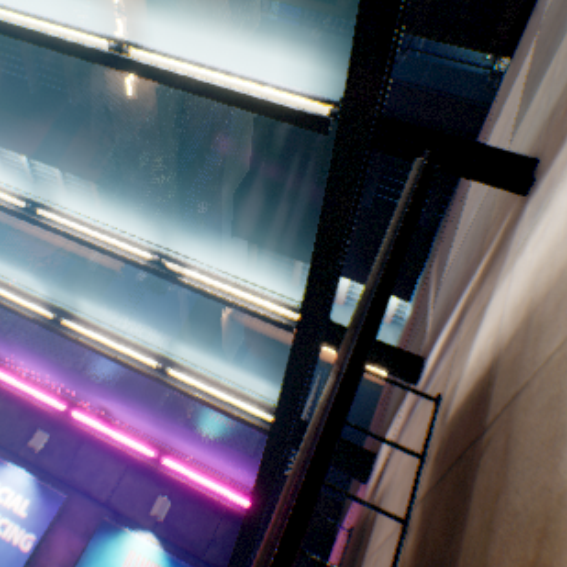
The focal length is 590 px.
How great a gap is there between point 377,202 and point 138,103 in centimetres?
771

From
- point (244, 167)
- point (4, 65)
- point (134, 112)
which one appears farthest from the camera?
point (4, 65)

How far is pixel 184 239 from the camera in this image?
19.1 m

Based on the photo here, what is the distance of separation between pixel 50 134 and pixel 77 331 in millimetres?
10837

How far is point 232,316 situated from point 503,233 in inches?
742

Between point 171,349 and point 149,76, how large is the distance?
20248 mm

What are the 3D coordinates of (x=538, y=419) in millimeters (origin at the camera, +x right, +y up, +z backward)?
(1053, -549, -2694)

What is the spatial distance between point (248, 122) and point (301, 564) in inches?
434

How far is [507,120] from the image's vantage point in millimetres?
8571

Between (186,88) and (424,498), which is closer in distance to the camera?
(424,498)

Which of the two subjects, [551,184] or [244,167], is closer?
[551,184]

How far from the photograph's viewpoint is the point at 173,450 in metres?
14.0

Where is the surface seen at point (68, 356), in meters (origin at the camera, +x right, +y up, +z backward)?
(-13.98, -4.58, -37.29)

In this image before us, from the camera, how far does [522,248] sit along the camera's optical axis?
4.31m

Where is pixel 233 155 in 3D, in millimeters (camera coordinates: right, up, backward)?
(-1462, 3708, -16309)

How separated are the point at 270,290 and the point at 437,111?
31.6ft

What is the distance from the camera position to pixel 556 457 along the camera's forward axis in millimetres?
2344

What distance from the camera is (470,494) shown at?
3356 mm

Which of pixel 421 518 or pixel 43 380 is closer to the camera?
pixel 421 518

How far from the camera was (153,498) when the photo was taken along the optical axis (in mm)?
13331

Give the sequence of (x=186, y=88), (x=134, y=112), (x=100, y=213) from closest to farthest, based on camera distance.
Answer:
1. (x=186, y=88)
2. (x=134, y=112)
3. (x=100, y=213)

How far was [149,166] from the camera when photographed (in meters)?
15.8

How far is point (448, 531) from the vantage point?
3.55m
